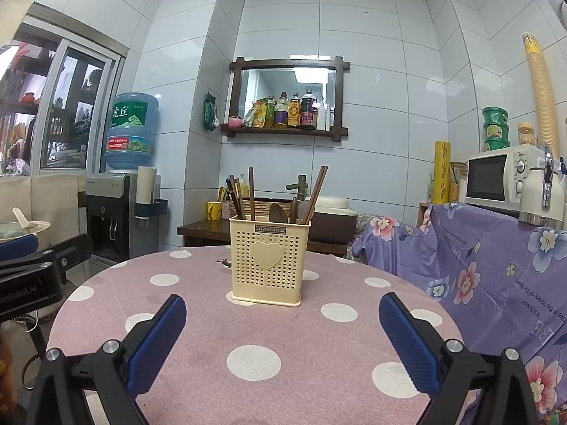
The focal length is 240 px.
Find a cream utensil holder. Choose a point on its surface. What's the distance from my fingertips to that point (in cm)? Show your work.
Where the fingertips would meet: at (284, 293), depth ≈ 12.9 cm
Cream utensil holder: at (268, 252), depth ≈ 41.6 cm
Forward = object depth − fingertip depth = 41.6 − 12.9 = 28.7 cm
Right of the fingertips ≈ -2.5 cm
Down from the fingertips ≈ 0.7 cm
Total distance = √(forward² + right² + down²) = √(28.7² + (-2.5)² + 0.7²) = 28.8 cm
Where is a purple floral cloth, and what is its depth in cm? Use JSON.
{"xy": [455, 252], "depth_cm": 81.1}
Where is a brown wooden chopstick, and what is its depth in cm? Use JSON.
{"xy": [318, 188], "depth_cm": 45.1}
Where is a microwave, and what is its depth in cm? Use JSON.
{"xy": [486, 188], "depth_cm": 74.6}
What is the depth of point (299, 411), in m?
0.194
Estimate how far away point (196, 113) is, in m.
1.113
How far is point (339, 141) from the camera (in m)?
1.355
